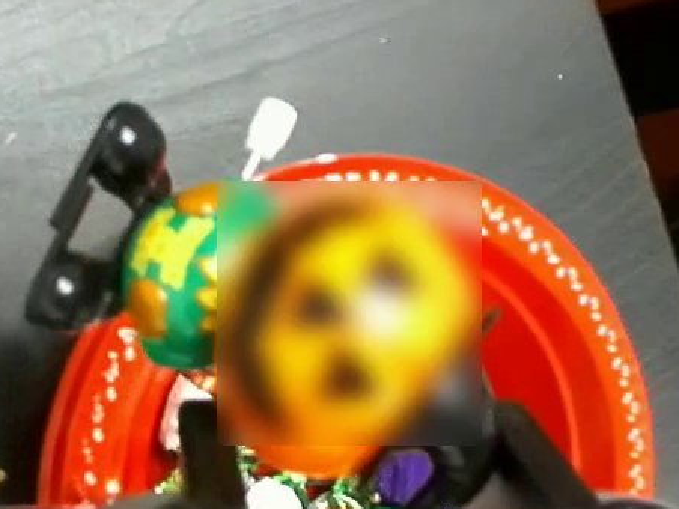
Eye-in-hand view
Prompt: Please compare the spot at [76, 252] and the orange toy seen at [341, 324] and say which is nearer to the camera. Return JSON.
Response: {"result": "orange toy seen at [341, 324]"}

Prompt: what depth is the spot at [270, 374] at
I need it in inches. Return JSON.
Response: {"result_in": 5.8}

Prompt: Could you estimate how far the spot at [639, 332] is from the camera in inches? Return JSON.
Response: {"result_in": 15.4}

